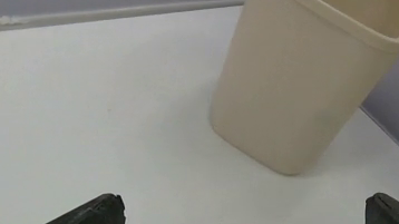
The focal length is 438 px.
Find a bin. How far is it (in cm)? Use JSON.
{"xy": [304, 67], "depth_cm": 51.7}
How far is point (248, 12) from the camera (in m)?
0.52
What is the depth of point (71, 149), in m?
0.54
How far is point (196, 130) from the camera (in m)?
0.64
